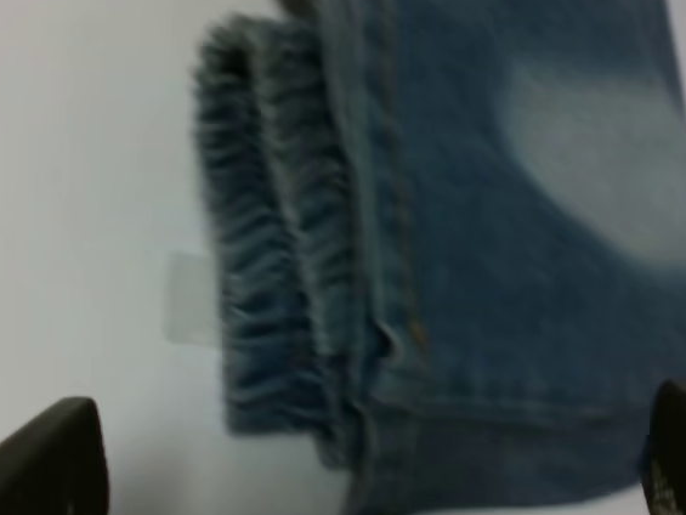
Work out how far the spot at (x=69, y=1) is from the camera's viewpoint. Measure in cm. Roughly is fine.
About 21 cm from the camera.
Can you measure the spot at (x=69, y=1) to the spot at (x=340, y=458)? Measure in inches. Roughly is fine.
6 in or so.
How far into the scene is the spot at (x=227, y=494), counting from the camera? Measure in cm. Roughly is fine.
20 cm or so.
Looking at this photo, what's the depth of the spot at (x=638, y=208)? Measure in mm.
Approximately 308 mm.
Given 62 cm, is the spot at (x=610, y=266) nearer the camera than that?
yes
